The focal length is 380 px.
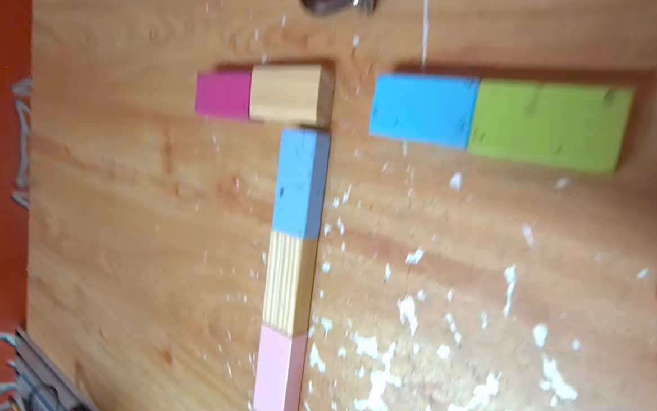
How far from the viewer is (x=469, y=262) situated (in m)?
0.18

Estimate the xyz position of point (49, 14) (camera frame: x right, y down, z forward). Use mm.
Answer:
(-326, -211, 535)

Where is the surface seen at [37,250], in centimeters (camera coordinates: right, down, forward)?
(-38.5, 6.1, 58.7)

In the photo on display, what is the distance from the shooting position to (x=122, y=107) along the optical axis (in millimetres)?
421

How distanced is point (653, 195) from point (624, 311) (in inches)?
1.83

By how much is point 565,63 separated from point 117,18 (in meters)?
0.42

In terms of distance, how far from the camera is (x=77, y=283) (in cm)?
50.1

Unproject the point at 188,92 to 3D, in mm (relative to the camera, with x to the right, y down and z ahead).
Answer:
(-111, -86, 347)

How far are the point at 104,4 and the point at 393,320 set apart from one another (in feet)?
1.40

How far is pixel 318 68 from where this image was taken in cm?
23.3

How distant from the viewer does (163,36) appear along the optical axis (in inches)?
14.59

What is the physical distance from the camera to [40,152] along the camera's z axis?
56.9 centimetres

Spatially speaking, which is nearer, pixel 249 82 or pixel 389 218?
pixel 389 218

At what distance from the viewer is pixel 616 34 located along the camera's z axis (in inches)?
5.67

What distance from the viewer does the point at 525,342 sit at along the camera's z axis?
0.16 metres

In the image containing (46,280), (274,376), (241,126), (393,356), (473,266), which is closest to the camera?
(473,266)

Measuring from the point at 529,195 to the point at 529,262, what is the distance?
0.03 meters

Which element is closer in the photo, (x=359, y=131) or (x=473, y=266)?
(x=473, y=266)

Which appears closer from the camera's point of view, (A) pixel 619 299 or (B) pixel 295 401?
(A) pixel 619 299

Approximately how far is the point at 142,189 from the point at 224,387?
194 mm

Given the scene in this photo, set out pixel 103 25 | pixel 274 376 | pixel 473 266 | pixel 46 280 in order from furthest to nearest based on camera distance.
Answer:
pixel 46 280 > pixel 103 25 > pixel 274 376 > pixel 473 266

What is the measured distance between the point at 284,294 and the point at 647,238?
0.653 ft

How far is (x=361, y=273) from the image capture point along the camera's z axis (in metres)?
0.23
